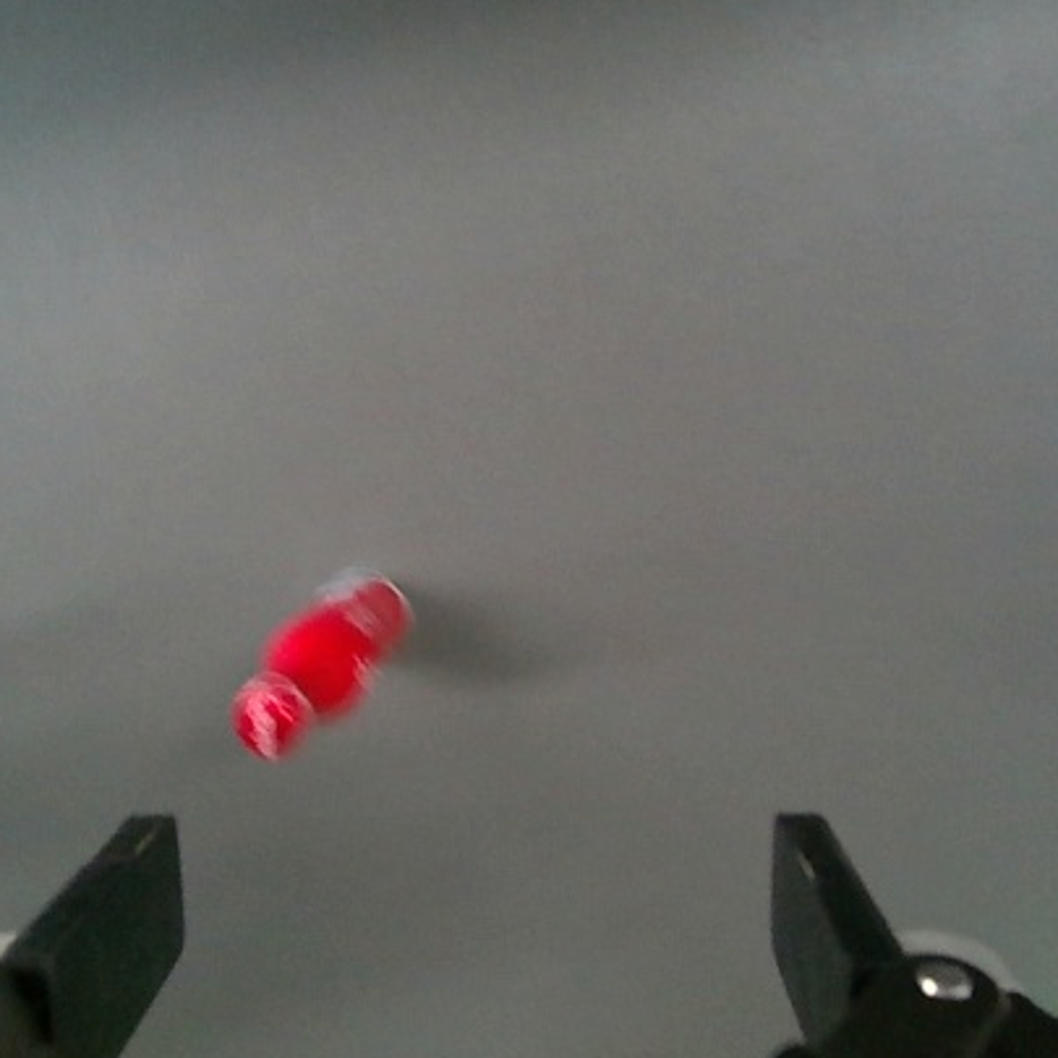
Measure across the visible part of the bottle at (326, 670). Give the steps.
Physical size ~ 5.6 cm
Edges: (282, 626), (357, 702)
Size in the image = sqrt((357 - 282)**2 + (702 - 626)**2) = 107 px
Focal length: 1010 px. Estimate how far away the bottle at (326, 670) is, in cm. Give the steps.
Depth = focal length * physical size / size in the image = 1010 * 5.6 / 107 = 52.9 cm
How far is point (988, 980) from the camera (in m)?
0.096
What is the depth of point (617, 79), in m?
0.548
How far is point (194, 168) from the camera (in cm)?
56.8
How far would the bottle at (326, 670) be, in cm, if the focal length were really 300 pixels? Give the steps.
Depth = focal length * physical size / size in the image = 300 * 5.6 / 107 = 15.7 cm
